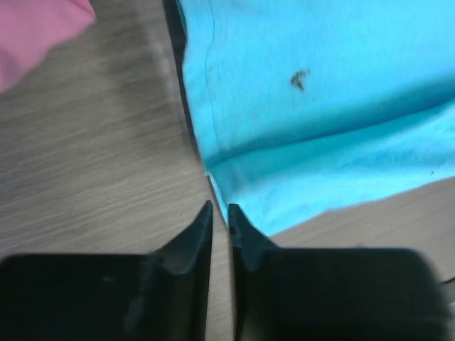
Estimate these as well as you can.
Prompt: Does a rightward nudge carry the turquoise cloth located at (321,99) away from the centre or toward the centre of the image?
Response: away from the centre

Prompt: From which side should air be blown at the pink t-shirt located at (33,25) to move it away from the photo's middle, left or right?
Response: right

Prompt: Placing a thin print of this photo face up on a lightbox and looking down, which side would the turquoise cloth located at (321,99) appear on: right or left?
Response: right

